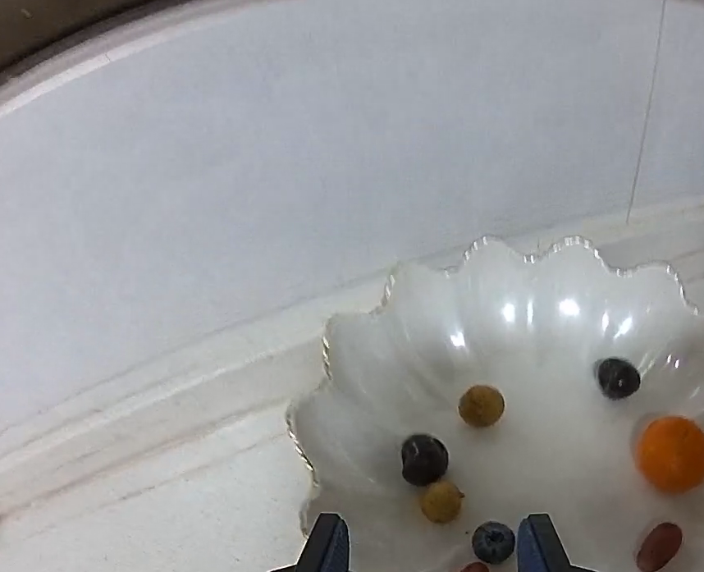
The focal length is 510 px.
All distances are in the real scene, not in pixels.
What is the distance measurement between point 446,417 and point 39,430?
28.5 cm

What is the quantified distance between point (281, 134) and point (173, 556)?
0.826ft

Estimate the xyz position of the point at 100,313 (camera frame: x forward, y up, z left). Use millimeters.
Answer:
(280, -9, 153)

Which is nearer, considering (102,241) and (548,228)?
(102,241)

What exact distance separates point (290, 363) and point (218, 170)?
0.139 m

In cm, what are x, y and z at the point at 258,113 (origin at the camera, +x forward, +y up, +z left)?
(25.1, 9.1, 5.0)

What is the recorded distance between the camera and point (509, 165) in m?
0.320

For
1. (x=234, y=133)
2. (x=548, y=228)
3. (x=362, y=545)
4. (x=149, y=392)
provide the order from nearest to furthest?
(x=362, y=545), (x=234, y=133), (x=149, y=392), (x=548, y=228)

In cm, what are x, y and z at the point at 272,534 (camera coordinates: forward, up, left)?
(26.9, -14.3, 5.1)

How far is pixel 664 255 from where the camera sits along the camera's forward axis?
0.402 metres

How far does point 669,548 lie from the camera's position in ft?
0.646

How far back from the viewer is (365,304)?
1.113 ft

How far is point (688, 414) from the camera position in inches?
10.16

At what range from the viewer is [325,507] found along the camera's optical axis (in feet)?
0.713

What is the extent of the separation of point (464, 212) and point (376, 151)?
8.2 cm

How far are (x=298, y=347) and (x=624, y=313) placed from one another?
0.729 feet

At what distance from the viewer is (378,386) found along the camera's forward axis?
0.298m

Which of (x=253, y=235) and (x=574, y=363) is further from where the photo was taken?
(x=574, y=363)

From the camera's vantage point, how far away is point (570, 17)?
0.863ft

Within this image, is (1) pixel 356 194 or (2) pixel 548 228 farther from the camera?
(2) pixel 548 228

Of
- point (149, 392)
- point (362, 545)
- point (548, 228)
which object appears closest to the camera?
point (362, 545)

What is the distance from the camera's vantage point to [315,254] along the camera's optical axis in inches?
12.35

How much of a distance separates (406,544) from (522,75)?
279 mm
